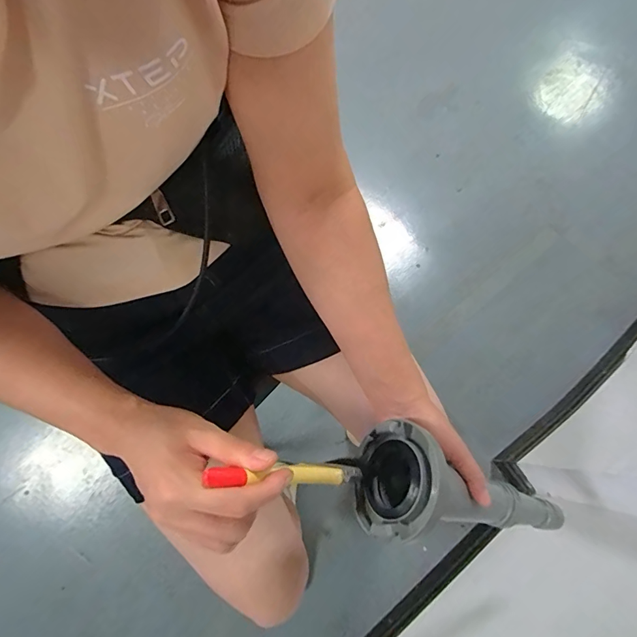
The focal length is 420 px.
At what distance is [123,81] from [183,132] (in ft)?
0.182

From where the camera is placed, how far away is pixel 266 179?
1.133 ft

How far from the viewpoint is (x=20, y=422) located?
102.4 cm

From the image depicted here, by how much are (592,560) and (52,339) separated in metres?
0.836

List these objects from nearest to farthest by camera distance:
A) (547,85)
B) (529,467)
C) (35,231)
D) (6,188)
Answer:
1. (6,188)
2. (35,231)
3. (529,467)
4. (547,85)

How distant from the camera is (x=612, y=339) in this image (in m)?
1.065

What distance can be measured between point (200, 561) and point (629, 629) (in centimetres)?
65.8

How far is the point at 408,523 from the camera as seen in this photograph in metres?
0.357

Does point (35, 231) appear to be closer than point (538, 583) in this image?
Yes

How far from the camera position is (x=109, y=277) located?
0.358 m

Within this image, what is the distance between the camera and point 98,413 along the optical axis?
31.3 centimetres

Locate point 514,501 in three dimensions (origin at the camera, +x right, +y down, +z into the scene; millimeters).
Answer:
(210, 196, 450)

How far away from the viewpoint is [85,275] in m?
0.356

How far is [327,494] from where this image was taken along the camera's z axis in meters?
0.947

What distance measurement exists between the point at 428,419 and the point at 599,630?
1.871 ft

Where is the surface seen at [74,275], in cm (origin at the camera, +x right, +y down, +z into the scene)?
(-20.7, -3.6, 35.6)

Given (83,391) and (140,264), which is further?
(140,264)

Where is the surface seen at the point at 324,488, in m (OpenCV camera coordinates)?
(0.014, 0.385, 0.952)

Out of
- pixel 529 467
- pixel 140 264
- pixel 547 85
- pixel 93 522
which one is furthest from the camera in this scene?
pixel 547 85

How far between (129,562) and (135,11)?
1023 millimetres

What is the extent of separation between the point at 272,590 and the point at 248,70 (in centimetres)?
46.6

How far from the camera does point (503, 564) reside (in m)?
0.762

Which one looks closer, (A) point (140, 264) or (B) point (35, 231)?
(B) point (35, 231)
